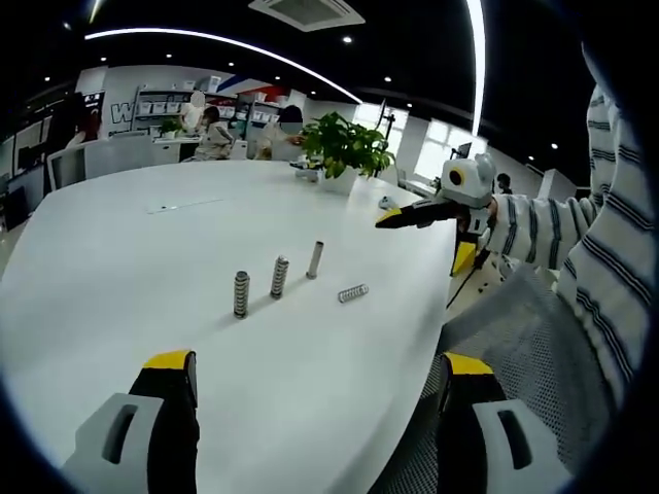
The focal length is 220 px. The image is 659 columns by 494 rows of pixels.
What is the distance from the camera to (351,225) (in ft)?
1.90

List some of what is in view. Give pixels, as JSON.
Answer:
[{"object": "big white table", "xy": [102, 279]}]

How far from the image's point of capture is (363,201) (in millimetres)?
886

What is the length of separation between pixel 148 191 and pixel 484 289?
11.065 ft

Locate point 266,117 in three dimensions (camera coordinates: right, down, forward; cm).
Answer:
(-151.5, -362.4, 472.0)

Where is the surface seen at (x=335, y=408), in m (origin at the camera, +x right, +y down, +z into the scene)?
(0.010, 0.138, 0.163)

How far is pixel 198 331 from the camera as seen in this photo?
19.1cm

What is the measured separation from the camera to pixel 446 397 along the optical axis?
0.205ft

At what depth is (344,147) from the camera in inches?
29.03

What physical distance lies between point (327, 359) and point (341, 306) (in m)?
0.09

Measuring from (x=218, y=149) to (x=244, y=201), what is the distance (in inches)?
82.53

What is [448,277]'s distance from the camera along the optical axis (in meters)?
0.46

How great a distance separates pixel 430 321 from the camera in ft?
1.00

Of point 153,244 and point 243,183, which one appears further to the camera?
point 243,183

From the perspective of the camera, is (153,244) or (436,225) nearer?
(153,244)

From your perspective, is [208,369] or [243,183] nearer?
[208,369]

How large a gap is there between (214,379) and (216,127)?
2603mm

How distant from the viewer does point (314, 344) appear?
0.23 m
